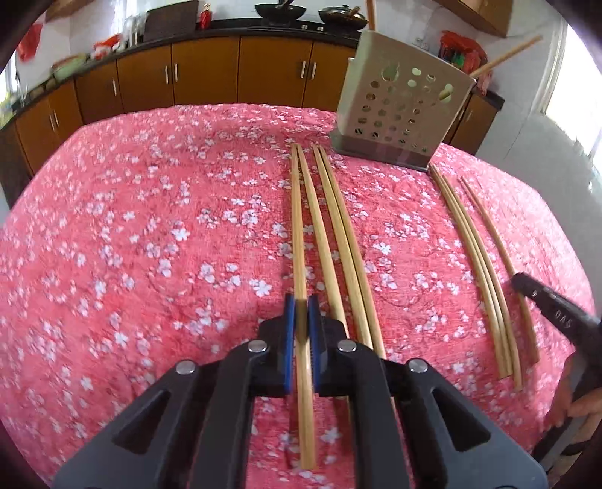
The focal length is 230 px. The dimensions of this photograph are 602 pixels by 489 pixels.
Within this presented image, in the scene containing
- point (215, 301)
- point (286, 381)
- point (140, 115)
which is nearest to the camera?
point (286, 381)

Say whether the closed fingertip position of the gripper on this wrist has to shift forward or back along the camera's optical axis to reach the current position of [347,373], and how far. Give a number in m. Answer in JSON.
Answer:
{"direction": "back", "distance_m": 0.062}

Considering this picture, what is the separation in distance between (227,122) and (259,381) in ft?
0.935

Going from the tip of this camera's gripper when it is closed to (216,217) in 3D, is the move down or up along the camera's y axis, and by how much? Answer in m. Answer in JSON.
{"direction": "up", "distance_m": 0.055}

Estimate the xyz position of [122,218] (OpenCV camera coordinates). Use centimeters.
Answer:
(-14.2, -2.2, 14.4)

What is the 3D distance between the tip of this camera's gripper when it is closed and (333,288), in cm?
2.2

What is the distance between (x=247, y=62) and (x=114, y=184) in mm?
1158

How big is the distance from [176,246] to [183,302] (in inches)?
1.61

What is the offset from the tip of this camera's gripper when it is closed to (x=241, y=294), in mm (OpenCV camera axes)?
(-33, -7, -3)

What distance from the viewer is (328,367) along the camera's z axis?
0.072 meters

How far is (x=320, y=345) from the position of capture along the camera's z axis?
80 mm

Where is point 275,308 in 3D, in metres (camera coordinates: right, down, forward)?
(-0.014, 0.035, 0.125)

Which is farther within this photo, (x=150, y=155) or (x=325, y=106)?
(x=325, y=106)

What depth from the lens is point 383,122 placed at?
0.674 feet

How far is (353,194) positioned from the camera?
0.197 meters

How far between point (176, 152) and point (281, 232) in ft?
0.504

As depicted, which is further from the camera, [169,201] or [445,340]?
[169,201]

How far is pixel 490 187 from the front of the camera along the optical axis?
29.4cm

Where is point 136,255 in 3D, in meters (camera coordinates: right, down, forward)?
(-0.111, 0.007, 0.128)

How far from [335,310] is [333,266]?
30 mm

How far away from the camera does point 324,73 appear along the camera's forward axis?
1.000m

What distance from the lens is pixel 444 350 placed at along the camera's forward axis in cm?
11.9

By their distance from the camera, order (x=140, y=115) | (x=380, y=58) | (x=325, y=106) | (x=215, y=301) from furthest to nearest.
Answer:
(x=325, y=106) > (x=140, y=115) > (x=380, y=58) > (x=215, y=301)

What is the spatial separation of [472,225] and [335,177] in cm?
15.9

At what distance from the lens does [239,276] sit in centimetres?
13.4

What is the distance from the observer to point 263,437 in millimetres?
81

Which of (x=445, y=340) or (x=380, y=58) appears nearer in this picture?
(x=445, y=340)
